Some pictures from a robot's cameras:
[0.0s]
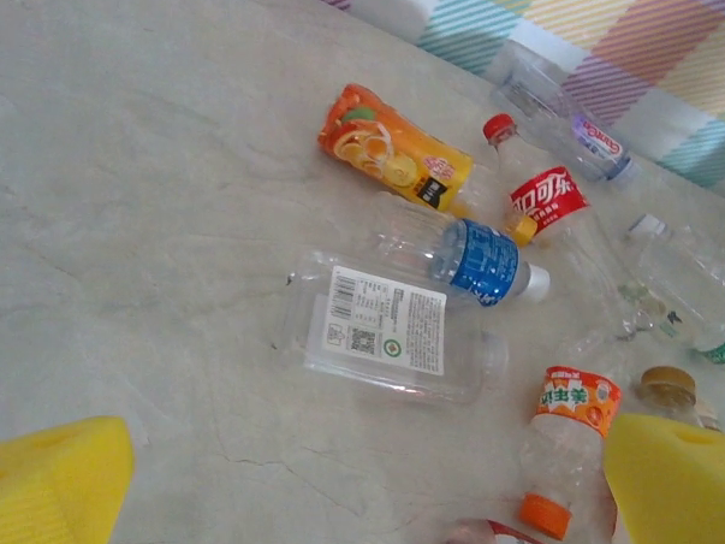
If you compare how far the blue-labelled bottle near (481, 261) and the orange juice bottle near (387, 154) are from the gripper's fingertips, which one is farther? orange juice bottle
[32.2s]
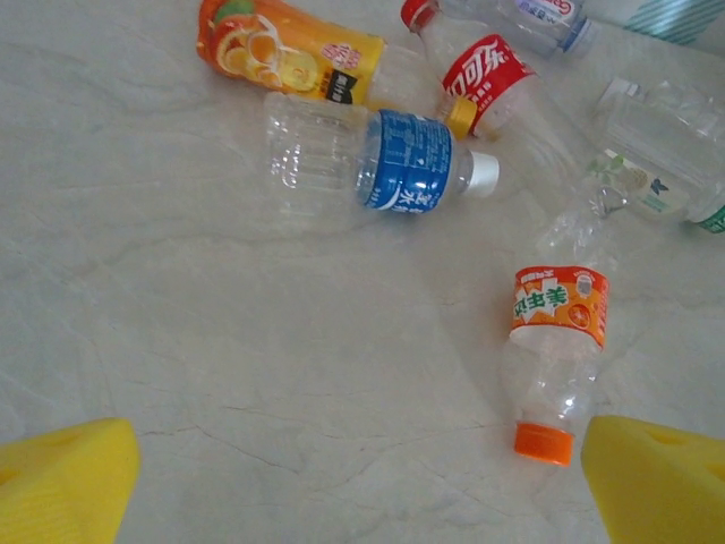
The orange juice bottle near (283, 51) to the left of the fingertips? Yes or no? Yes
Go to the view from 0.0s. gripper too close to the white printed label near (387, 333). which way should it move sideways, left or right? left
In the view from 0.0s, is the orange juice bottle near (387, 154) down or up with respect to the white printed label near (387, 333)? up
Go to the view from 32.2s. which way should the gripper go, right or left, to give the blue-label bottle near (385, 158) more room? left
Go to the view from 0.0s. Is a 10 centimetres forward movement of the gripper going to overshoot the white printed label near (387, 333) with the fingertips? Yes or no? No
